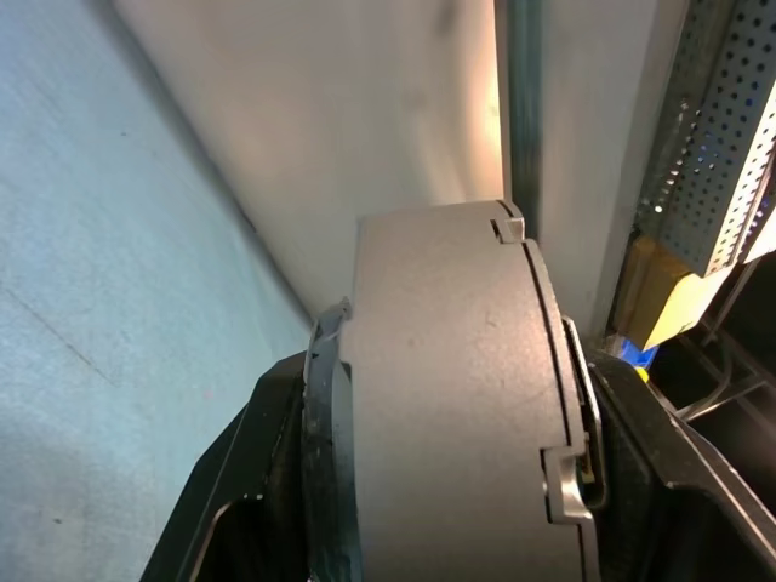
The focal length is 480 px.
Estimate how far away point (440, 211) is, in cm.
8.8
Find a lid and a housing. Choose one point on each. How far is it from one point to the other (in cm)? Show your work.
Lid: pixel (455, 376), depth ≈ 6.5 cm
Housing: pixel (449, 400), depth ≈ 6.4 cm
Gap in the image plane ≈ 0.3 cm
Depth gap = 6.5 − 6.4 = 0.1 cm
Total distance = √(gap in the image plane² + depth gap²) = √(0.3² + 0.1²) = 0.3 cm
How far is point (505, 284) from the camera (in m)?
0.074
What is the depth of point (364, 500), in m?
0.061
